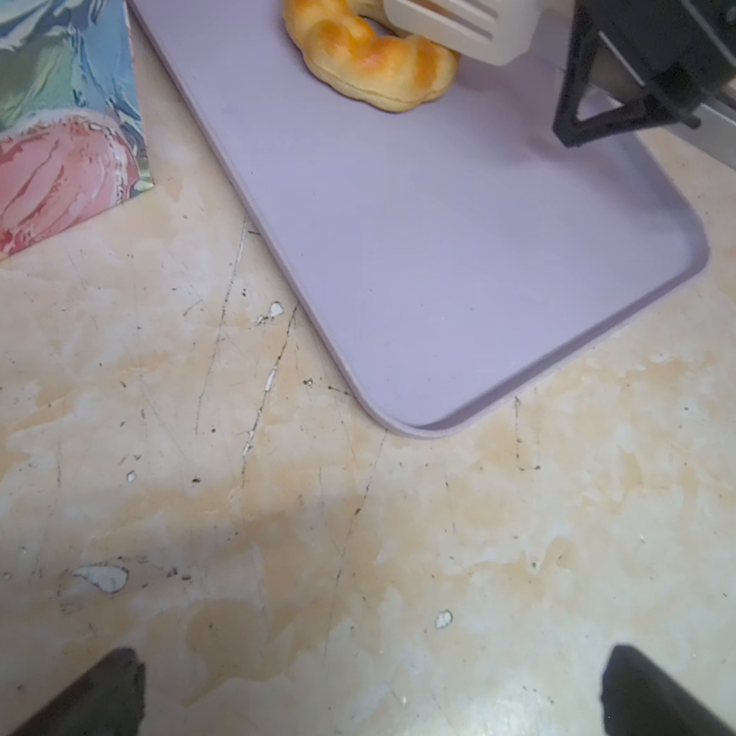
Along the tool axis, the lavender tray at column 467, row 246 sits beyond the tool tip by 8.0 in.
The lavender tray lies to the gripper's right.
In my own camera frame, to point at the lavender tray I have to go up.
